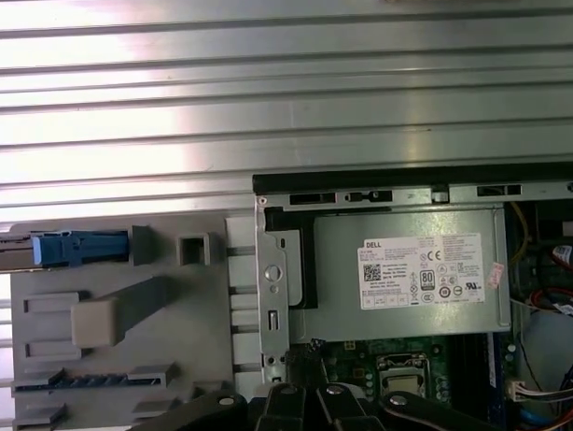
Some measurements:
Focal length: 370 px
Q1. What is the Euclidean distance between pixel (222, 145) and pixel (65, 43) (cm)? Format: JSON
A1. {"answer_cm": 20}

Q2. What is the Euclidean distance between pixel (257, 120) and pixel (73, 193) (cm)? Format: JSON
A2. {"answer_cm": 20}

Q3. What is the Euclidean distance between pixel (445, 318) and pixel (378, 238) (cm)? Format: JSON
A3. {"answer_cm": 6}

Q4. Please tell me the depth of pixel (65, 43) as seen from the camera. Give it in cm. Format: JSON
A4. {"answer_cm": 38}

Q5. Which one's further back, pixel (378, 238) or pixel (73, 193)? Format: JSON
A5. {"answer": "pixel (73, 193)"}

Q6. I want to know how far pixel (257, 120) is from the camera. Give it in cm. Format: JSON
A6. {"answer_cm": 38}

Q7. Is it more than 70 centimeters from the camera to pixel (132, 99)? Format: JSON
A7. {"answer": false}

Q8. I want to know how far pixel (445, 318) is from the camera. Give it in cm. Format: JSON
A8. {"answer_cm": 22}

